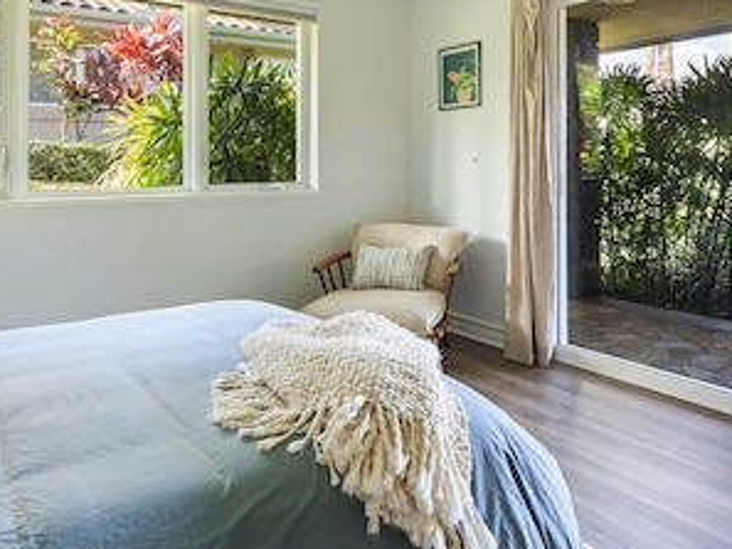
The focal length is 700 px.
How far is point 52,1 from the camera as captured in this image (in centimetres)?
380

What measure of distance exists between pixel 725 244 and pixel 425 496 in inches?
98.2

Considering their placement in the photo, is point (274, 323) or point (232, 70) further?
point (232, 70)

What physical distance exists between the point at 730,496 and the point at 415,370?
1.53 metres

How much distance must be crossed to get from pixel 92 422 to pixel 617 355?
9.51ft

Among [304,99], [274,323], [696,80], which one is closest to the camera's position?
[274,323]

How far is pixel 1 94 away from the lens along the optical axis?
146 inches

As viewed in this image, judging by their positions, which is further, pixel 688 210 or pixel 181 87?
pixel 181 87

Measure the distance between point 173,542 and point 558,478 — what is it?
0.92 meters

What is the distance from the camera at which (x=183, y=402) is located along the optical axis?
1.66m

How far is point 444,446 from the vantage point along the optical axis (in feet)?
4.52

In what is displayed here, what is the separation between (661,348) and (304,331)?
2.37m

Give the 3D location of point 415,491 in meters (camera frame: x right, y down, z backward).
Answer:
(0.10, 0.40, -1.31)

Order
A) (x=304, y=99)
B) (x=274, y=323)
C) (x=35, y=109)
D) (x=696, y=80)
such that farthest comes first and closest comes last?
(x=304, y=99) → (x=35, y=109) → (x=696, y=80) → (x=274, y=323)

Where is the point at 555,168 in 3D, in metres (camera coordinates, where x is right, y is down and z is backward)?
(1.09, -0.60, -3.86)

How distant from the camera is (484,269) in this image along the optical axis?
4.39 m

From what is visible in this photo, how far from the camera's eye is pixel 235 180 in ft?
14.6

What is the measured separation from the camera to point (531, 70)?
148 inches

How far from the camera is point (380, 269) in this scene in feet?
13.7

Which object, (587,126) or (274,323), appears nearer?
(274,323)

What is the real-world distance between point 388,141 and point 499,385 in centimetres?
198

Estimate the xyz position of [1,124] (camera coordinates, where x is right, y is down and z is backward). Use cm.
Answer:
(-181, -76, -371)

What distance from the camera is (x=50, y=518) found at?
119 cm
